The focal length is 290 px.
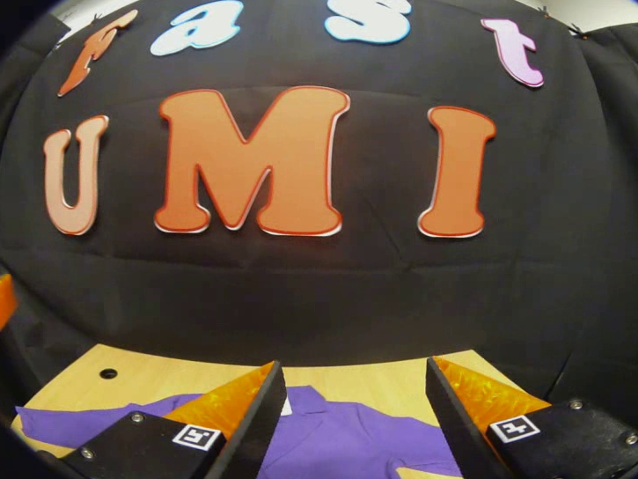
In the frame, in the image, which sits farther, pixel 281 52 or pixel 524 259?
pixel 524 259

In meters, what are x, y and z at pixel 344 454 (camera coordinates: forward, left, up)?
(0.314, -0.029, -0.375)

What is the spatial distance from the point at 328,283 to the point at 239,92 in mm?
436

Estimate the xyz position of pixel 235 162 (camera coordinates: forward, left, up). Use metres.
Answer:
(0.450, 0.143, 0.147)

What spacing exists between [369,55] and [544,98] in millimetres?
447

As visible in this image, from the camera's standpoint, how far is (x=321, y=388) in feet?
1.759

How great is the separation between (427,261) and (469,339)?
0.314 m

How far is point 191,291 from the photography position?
535mm

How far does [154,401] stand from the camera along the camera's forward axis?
42.8 centimetres

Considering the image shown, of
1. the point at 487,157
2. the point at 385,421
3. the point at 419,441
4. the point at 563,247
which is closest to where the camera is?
the point at 419,441

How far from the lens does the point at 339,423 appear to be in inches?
15.79

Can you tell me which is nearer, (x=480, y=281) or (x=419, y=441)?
(x=419, y=441)

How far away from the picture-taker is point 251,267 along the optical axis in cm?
52.1

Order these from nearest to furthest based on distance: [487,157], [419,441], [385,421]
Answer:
[419,441] < [385,421] < [487,157]

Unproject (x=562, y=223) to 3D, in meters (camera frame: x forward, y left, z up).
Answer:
(0.522, -0.615, 0.053)

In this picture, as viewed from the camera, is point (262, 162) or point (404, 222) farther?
point (404, 222)

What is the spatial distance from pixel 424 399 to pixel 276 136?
63.4cm

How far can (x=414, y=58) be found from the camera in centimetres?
41.7

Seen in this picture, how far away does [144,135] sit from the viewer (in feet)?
1.414

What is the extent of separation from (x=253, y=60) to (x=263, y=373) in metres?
0.537

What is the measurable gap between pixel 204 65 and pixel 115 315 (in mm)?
661

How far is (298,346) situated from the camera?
1.966 ft

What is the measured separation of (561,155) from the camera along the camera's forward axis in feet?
1.550
